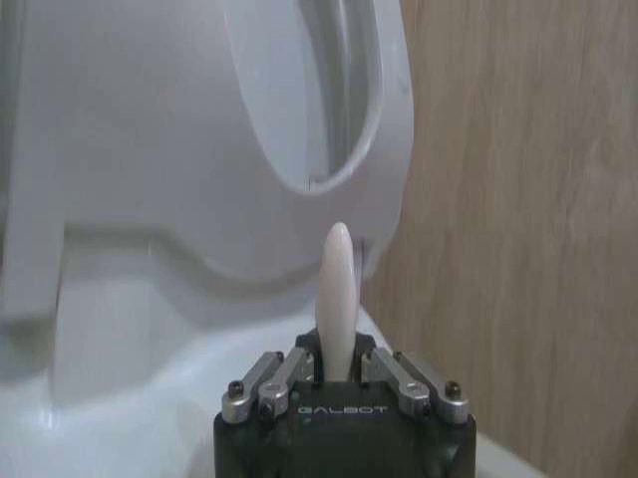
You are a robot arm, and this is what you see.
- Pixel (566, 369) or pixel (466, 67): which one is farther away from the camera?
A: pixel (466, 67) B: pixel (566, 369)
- A
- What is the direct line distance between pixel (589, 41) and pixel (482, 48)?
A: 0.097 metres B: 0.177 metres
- B
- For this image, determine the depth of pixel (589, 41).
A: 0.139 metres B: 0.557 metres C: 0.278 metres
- B
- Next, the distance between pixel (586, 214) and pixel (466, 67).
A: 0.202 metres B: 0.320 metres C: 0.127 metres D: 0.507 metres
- B
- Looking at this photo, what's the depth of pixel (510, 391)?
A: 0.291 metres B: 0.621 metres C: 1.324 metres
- B
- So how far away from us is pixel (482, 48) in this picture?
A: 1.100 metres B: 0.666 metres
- B
